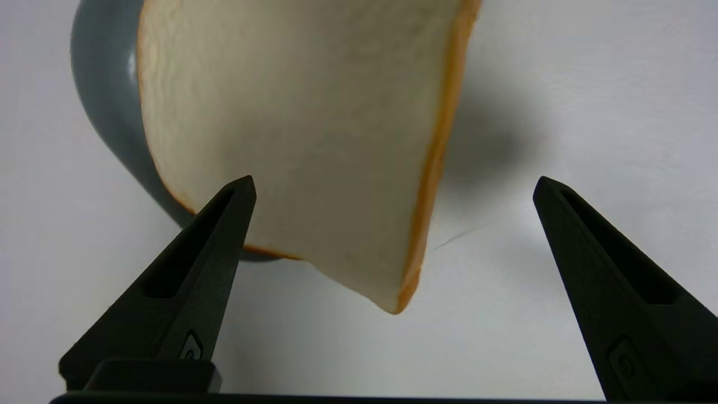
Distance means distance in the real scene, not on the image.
**distance from the point at column 469, row 141 to the point at column 622, row 381? A rough figure will do. Reply in plain English.**
Estimated: 10 centimetres.

**Is it the point at column 103, row 308 or the point at column 128, row 223 that's farther from the camera? Reply in plain English.**
The point at column 103, row 308.

**Quick check: how far is the point at column 67, row 98 from the point at column 128, row 223? A rough figure will do. Reply in plain English.**
About 7 centimetres, straight-line.

**Depth check: which is nearer the camera, the point at column 259, row 308 or the point at column 469, row 141? Reply in plain English.**
Going with the point at column 469, row 141.

**How much distance separates the camera from the point at column 335, row 338? A rough figure will do. Reply in plain English.**
21 centimetres.

